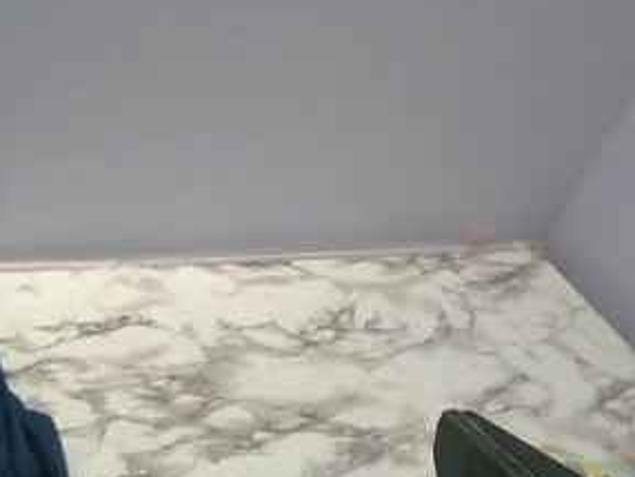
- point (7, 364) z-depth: 64.1 cm
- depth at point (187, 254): 83.3 cm
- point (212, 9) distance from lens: 68.5 cm
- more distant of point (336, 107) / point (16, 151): point (336, 107)
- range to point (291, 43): 74.1 cm
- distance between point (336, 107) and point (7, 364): 37.1 cm
